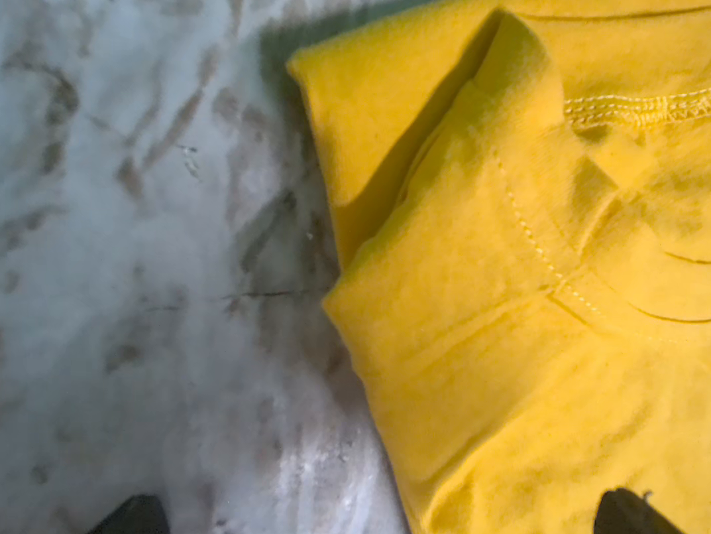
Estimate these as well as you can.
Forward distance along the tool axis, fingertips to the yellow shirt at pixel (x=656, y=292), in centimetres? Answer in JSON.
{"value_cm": 4.8}
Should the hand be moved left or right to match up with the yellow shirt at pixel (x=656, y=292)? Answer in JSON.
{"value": "right"}
